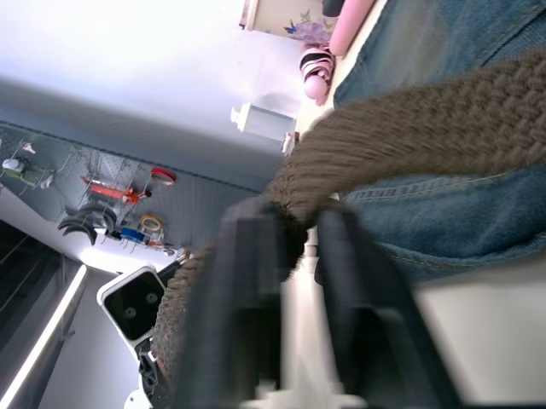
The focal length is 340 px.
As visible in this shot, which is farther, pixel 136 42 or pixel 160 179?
pixel 160 179

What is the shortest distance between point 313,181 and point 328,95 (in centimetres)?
56.8

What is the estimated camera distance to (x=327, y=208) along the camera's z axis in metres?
0.087

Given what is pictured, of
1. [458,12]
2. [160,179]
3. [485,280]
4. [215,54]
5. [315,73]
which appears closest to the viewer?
[485,280]

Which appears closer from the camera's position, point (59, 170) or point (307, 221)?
point (307, 221)

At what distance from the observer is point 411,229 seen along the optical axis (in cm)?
22.2

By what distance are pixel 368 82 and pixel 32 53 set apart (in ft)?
3.030

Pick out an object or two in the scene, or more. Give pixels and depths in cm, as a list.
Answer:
- strap (409, 128): 8.7 cm

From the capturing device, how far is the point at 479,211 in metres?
0.167

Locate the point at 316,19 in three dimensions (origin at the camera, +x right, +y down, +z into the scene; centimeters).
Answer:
(8.1, -32.3, 60.5)

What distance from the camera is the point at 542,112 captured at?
3.09 inches

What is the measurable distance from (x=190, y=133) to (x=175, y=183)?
199mm

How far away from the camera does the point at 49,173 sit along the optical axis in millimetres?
1221

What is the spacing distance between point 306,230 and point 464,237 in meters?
0.129

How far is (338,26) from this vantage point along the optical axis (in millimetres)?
540

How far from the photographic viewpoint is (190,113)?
0.995 meters

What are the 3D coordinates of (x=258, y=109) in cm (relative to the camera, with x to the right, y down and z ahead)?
(-3.7, -22.7, 86.6)

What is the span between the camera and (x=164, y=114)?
1016mm
